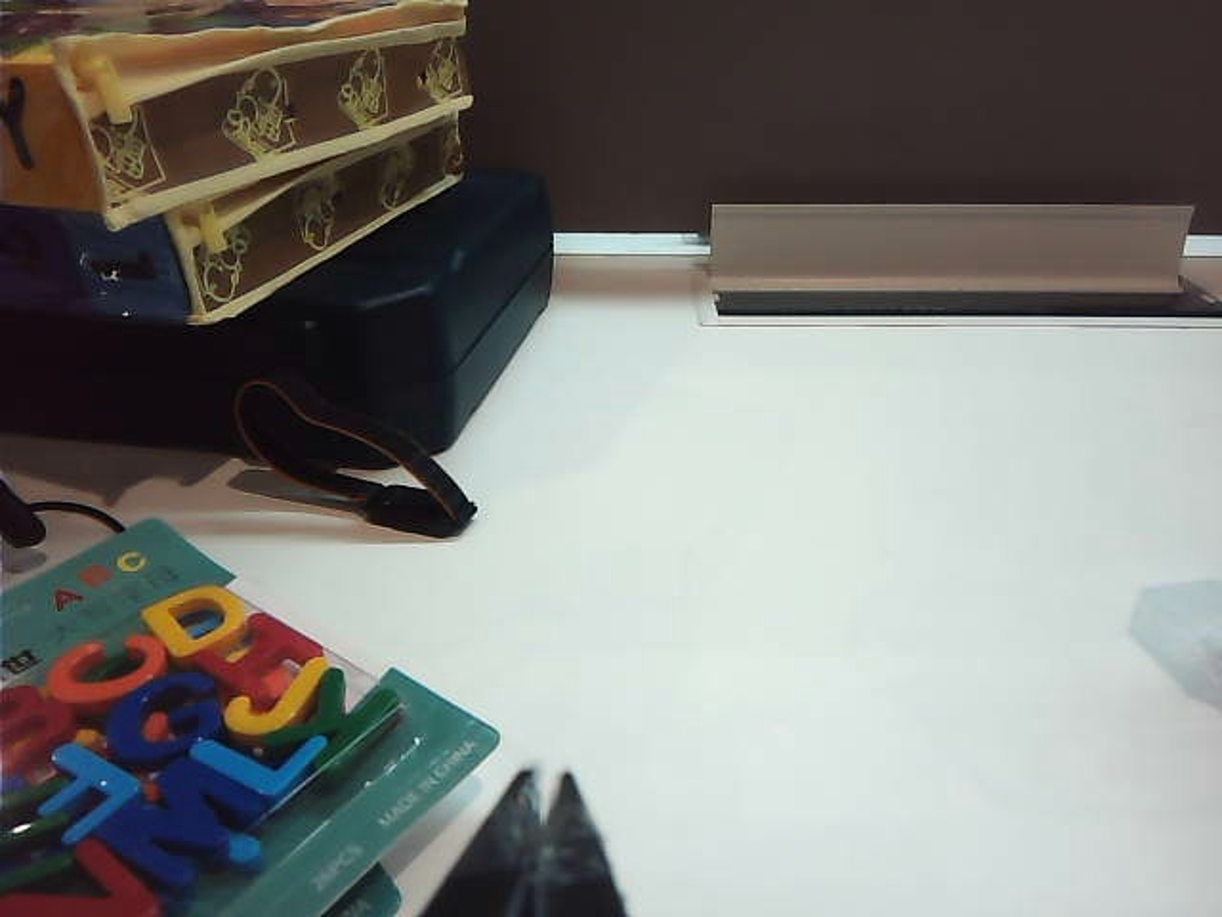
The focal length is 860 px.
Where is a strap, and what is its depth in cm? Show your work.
Location: (281, 411)
Endpoints: (236, 393), (468, 522)
Span in pixels = √((468 − 236)² + (522 − 393)²) = 265 px
Real span ≈ 12.0 cm
Distance = focal length × real span / span in pixels = 860 × 12.0 / 265 = 38.9 cm
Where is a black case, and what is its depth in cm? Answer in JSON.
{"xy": [409, 323], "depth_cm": 40.6}
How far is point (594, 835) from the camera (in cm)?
26.0
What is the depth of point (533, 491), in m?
0.422
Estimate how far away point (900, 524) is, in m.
0.398
